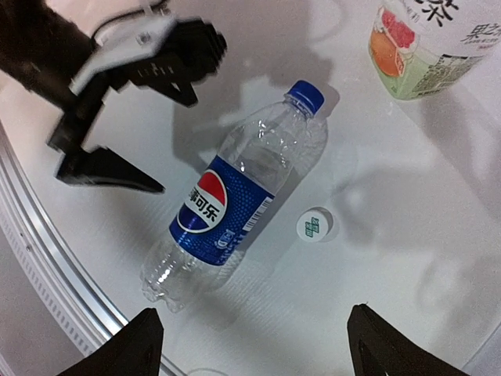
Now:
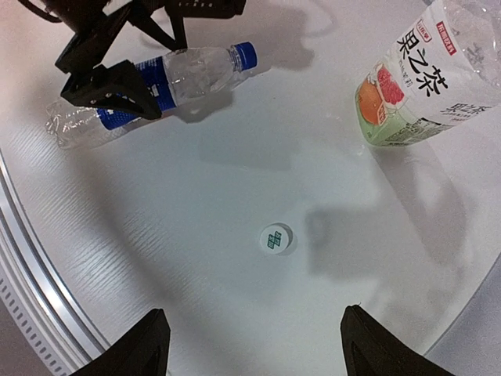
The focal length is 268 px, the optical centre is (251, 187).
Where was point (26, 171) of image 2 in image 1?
[61, 206]
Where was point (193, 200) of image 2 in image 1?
hidden
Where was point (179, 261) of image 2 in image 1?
hidden
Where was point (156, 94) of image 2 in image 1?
moved
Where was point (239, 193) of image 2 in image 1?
hidden
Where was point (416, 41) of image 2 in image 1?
out of view
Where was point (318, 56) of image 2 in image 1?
[318, 19]
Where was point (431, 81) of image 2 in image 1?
[438, 6]
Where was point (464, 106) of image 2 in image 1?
[486, 28]
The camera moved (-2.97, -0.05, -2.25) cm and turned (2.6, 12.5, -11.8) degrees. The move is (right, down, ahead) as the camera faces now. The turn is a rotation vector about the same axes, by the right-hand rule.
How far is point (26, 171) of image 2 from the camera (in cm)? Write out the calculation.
Same point in image 1: (61, 206)
Lens distortion: too large to triangulate
Depth by eye: about 26.3 cm
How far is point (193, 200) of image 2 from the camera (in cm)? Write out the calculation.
Same point in image 1: hidden, so can't triangulate
Depth by eye: about 27.2 cm
